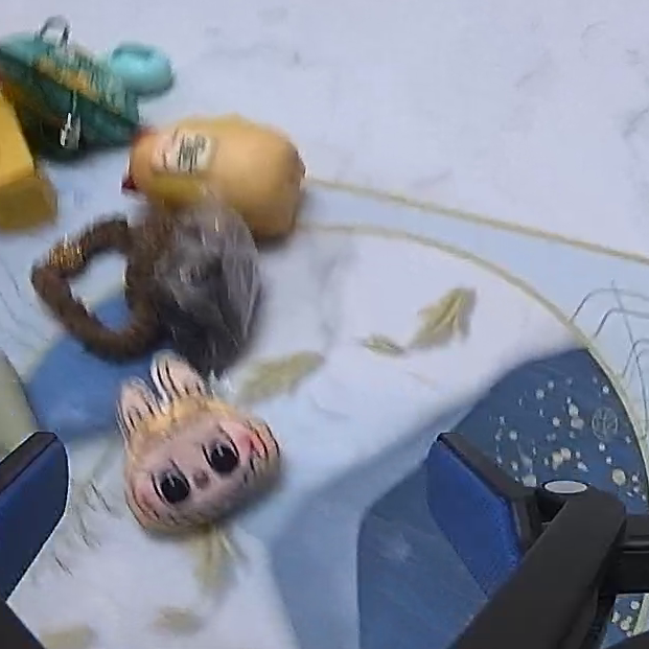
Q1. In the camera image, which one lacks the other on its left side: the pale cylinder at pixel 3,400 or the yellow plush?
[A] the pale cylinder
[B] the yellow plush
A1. [A] the pale cylinder

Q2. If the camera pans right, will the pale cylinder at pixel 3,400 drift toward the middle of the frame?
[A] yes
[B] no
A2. [B] no

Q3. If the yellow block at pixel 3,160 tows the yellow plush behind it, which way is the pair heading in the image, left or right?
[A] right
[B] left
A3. [B] left

